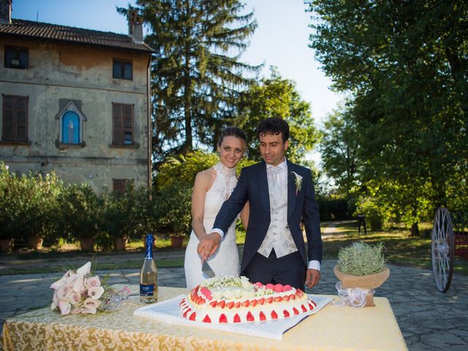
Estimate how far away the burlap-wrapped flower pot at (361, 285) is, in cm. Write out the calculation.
Edges: (333, 271), (390, 271)
Actual span ≈ 33.4 cm
Span in pixels = 390 - 333 = 57 px
Focal length ≈ 440 px
Distance = focal length · actual span / span in pixels = 440 · 33.4 / 57 = 257.8 cm
